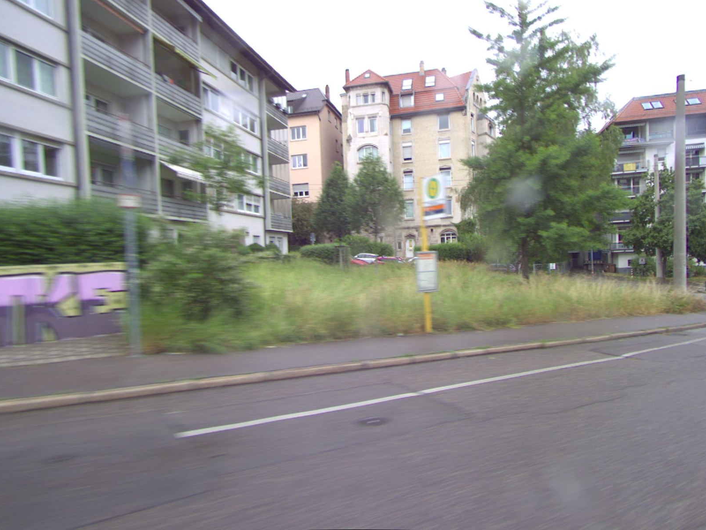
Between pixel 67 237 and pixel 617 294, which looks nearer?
pixel 67 237

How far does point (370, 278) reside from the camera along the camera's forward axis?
15.8m

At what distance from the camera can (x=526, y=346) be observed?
8.93 metres

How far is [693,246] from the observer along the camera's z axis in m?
38.0

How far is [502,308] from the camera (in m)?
11.5

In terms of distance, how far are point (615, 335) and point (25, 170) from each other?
19.2 metres

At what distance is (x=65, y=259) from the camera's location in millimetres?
7841

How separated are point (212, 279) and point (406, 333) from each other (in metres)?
4.18

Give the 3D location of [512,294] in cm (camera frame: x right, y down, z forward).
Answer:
(449, 81, 1213)

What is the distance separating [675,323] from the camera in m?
12.5

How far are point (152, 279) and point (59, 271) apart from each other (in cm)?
141

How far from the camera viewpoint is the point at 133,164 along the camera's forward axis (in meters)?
21.1

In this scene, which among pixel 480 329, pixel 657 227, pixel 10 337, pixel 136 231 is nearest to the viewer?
pixel 10 337

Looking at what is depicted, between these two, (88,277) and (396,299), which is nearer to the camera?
(88,277)

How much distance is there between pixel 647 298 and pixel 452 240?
3538 cm

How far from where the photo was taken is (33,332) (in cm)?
713

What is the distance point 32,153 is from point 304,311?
15.0 m

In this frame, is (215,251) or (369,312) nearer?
(215,251)

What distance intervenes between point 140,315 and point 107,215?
2205 mm

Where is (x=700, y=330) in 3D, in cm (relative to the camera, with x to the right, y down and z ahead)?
(943, 170, 1157)

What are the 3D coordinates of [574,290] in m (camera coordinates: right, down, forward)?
(7.13, 0.78, 13.78)

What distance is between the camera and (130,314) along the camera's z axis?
689 centimetres

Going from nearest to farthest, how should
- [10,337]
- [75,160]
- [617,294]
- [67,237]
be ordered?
[10,337] < [67,237] < [617,294] < [75,160]
